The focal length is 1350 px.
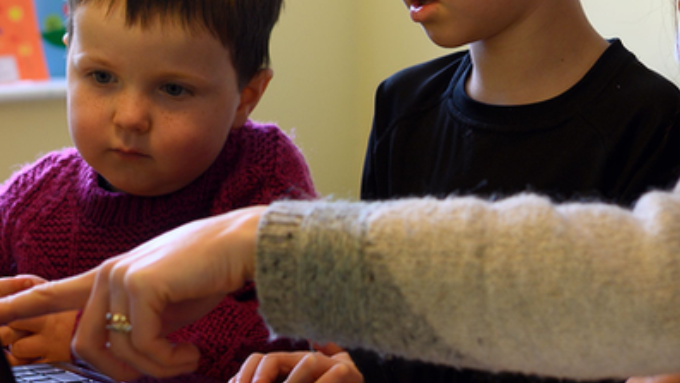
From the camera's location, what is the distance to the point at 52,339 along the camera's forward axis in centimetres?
115

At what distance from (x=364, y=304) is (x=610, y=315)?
0.13 m

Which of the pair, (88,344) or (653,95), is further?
(653,95)

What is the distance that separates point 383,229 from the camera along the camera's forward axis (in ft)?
2.29

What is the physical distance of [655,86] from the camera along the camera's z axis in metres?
1.23

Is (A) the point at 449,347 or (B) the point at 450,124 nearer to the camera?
(A) the point at 449,347

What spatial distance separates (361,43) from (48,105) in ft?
2.47

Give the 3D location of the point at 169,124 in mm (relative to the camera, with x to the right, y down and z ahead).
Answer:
(-158, -63, 1279)

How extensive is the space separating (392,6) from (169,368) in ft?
7.07

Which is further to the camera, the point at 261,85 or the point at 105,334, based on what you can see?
the point at 261,85

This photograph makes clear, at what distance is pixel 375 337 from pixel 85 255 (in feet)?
2.29

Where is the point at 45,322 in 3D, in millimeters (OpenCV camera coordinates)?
(-234, 104, 1114)

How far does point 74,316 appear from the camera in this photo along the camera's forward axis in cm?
109

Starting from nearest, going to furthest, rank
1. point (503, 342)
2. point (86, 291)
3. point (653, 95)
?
point (503, 342) → point (86, 291) → point (653, 95)

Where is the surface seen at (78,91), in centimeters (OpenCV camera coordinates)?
(-25, -9, 130)

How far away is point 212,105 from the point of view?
4.26 feet

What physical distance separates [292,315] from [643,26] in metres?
1.92

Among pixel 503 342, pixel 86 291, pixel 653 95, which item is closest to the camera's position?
pixel 503 342

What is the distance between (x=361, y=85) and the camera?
2.92 meters

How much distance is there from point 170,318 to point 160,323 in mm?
20

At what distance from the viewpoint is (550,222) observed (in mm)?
676

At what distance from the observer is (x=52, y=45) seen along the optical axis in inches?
98.3

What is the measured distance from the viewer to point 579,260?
2.18 feet
